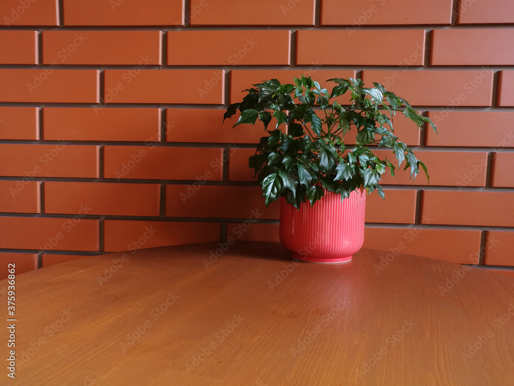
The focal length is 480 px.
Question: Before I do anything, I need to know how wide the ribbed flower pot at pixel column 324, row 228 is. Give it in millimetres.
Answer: approximately 138 millimeters

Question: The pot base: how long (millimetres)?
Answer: approximately 102 millimeters

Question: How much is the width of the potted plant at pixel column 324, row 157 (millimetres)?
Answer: approximately 277 millimeters

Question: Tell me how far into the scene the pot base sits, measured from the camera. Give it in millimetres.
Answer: approximately 787 millimeters

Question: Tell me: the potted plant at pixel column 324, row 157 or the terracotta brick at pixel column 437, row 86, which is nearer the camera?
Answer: the potted plant

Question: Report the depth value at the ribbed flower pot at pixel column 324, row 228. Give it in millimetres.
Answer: approximately 763 millimeters

